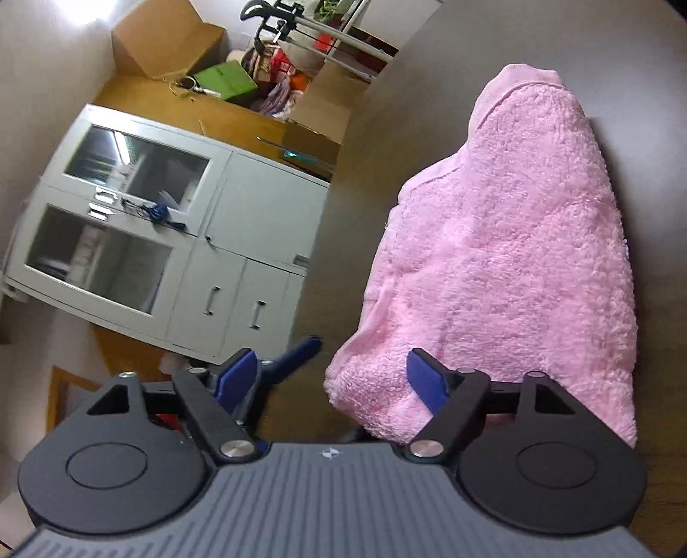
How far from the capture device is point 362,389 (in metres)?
0.151

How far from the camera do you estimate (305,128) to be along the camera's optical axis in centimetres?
140.0

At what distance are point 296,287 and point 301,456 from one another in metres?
1.170

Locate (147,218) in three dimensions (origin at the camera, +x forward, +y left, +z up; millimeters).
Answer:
(1011, 685, 231)

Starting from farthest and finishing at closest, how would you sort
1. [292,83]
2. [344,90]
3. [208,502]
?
[292,83], [344,90], [208,502]

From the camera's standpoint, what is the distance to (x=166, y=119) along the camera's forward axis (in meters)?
1.468

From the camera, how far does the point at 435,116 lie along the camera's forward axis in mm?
284

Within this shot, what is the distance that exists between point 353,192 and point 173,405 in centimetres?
40.4

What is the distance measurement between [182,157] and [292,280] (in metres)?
0.685

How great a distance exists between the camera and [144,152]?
1.071 m

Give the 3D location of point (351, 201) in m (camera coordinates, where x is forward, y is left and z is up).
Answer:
(0.438, -0.024, 0.111)

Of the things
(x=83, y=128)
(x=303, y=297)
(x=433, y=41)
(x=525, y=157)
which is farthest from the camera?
(x=83, y=128)

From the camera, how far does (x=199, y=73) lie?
1.617m

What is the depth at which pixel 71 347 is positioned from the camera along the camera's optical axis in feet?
3.772

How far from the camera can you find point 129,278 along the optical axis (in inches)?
38.86

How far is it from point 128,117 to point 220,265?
0.792 m

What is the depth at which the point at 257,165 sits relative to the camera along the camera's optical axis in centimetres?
121.8

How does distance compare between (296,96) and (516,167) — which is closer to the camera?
(516,167)

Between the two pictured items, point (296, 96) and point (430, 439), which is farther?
point (296, 96)

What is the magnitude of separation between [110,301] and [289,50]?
1633mm

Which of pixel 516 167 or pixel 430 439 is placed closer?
pixel 430 439

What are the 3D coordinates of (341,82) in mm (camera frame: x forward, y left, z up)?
(1497, -33, 1081)

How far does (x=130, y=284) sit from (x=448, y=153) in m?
1.125
